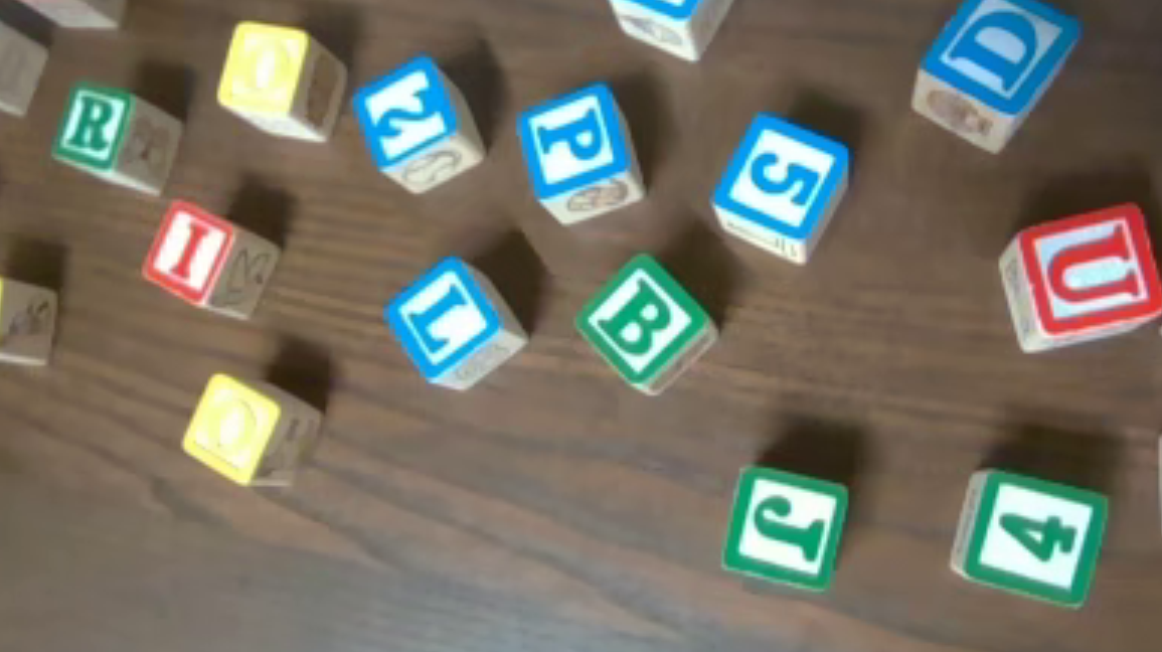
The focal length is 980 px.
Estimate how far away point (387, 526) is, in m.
0.345
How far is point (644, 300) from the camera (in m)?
0.291
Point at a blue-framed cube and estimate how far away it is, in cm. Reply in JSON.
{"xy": [1009, 40], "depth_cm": 26.4}
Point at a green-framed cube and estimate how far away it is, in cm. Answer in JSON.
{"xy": [786, 511], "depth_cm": 27.5}
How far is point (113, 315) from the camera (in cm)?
38.7
